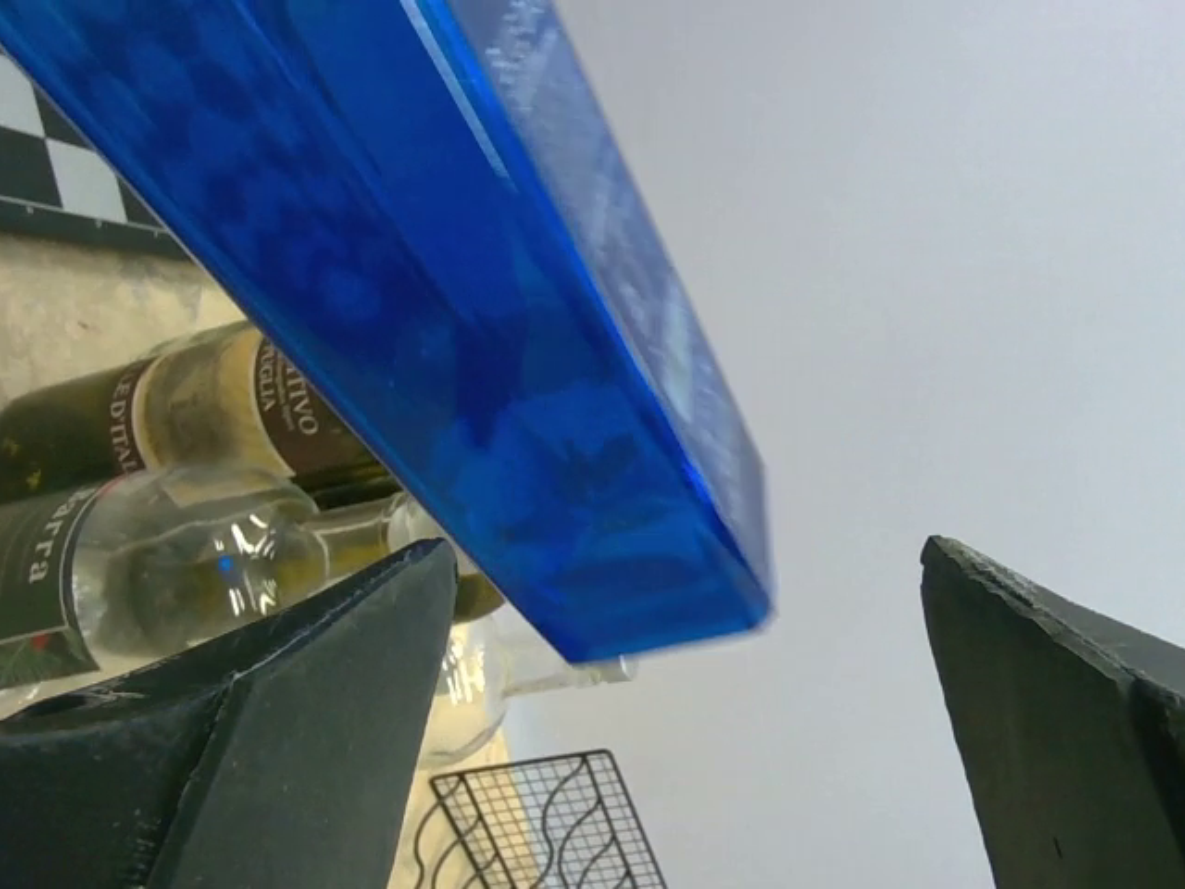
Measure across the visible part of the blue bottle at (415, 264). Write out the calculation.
Actual size ≈ 7.2 cm
Edge pixels: (302, 368), (595, 101)
Size in the image = sqrt((595 - 302)^2 + (368 - 101)^2) = 396 px
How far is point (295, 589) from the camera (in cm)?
28.2
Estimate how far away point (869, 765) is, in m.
0.741
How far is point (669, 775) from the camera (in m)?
0.771
